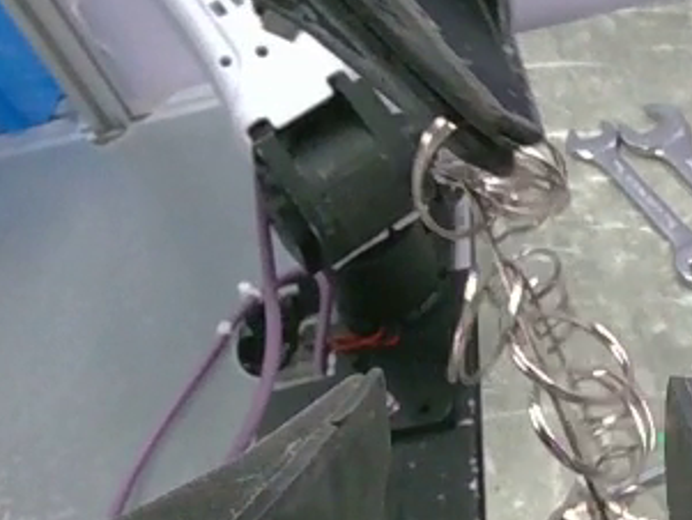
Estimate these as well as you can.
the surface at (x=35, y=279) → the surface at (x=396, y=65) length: 628 millimeters
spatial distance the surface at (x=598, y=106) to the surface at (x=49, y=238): 413 millimeters
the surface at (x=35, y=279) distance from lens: 764 millimeters
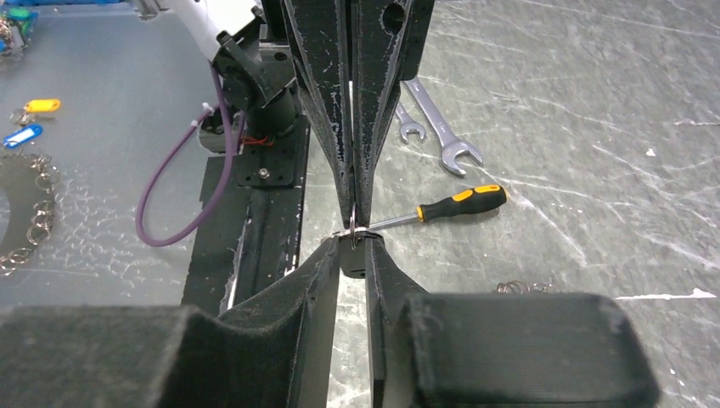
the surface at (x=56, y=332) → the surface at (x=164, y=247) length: 437 millimeters
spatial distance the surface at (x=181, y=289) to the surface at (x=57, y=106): 371 millimeters
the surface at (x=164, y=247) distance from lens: 418 millimeters
